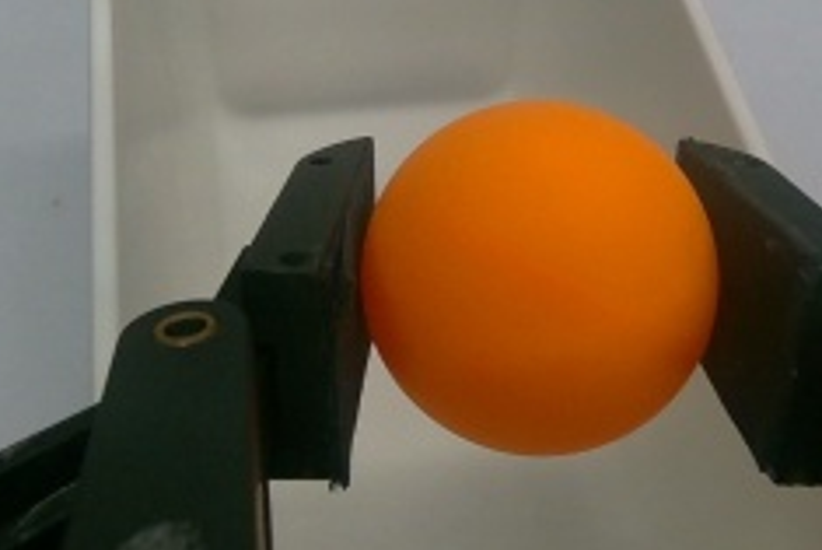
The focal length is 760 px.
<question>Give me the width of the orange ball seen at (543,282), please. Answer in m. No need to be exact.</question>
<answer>around 0.04 meters</answer>
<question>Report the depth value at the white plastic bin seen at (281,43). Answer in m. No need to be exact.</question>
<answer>around 0.21 meters</answer>
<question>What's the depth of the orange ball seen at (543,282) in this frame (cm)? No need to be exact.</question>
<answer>around 8 centimeters</answer>
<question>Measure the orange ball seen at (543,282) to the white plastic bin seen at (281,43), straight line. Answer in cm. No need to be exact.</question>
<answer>around 15 centimeters</answer>
